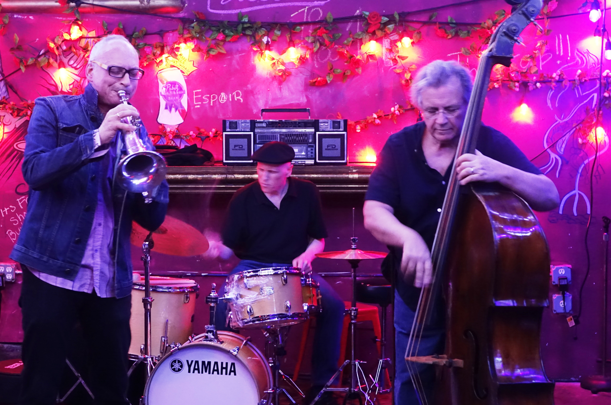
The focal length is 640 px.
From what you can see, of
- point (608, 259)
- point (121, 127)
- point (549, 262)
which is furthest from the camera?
point (608, 259)

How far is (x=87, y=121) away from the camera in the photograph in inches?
94.4

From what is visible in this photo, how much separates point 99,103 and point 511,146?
1.52 m

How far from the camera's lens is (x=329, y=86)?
5.06 meters

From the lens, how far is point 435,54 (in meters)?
5.00

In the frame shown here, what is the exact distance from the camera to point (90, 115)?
2.42 meters

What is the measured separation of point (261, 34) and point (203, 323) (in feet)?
7.61

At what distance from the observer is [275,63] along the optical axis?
505cm

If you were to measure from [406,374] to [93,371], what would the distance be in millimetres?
1134

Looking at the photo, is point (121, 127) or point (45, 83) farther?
point (45, 83)

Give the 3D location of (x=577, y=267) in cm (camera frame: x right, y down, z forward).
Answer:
(205, 49, 486)

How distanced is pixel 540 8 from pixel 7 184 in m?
4.50

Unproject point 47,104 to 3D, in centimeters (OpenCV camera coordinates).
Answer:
(-95, -36, 235)

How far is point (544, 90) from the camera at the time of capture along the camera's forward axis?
4915 millimetres

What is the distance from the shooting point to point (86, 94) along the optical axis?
7.93 ft

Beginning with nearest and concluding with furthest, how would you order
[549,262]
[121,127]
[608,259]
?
[549,262]
[121,127]
[608,259]

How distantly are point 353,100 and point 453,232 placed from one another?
10.6 feet

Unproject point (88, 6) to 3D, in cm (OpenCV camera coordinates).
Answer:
(-174, -156, 510)

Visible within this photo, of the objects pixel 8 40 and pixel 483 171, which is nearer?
pixel 483 171

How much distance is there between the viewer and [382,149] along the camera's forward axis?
2352 millimetres

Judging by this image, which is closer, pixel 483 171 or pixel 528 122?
pixel 483 171

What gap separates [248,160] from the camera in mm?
4766

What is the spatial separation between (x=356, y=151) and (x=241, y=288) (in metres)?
1.90
